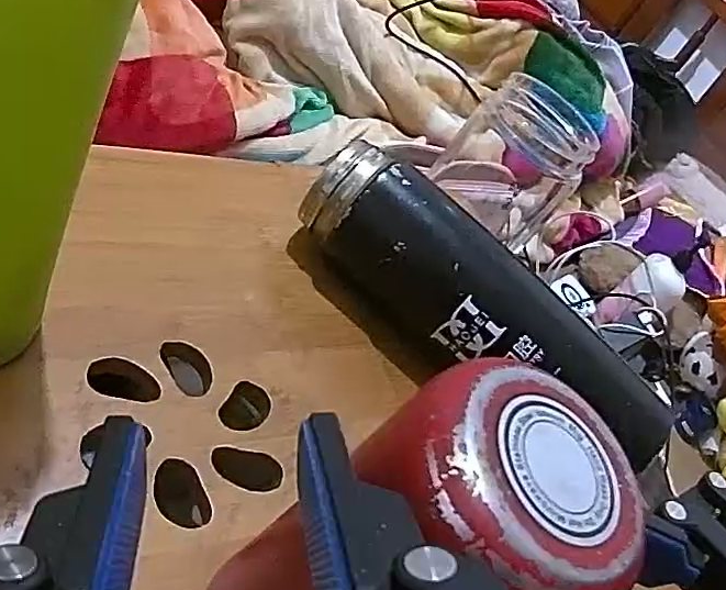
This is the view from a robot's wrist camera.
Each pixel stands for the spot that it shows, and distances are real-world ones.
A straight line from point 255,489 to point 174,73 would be 0.39m long.
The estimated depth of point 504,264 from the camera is 0.32m.
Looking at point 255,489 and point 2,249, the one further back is point 255,489.
